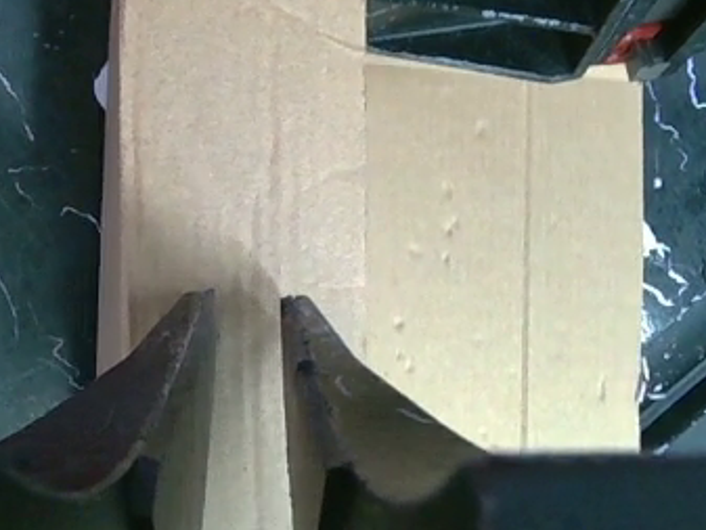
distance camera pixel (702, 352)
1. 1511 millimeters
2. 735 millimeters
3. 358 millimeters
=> 3.
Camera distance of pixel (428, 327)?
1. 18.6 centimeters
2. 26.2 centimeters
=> 2.
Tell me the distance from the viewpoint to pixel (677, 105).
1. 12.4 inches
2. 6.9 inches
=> 1.
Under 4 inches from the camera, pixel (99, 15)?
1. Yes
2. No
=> 2.
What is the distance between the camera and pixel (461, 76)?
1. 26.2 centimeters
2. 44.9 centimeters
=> 1.
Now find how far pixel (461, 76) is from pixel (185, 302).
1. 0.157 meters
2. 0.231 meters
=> 1.
